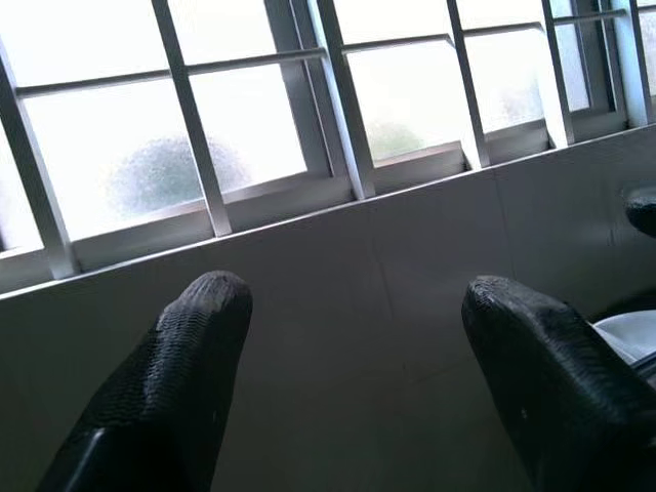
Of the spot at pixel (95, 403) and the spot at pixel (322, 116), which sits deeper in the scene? spot at pixel (322, 116)
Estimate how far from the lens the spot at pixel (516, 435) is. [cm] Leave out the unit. 8.2
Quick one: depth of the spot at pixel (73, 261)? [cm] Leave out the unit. 43.7
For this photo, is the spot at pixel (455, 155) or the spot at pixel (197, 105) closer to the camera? spot at pixel (197, 105)
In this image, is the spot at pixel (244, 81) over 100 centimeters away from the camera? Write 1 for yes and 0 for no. 0
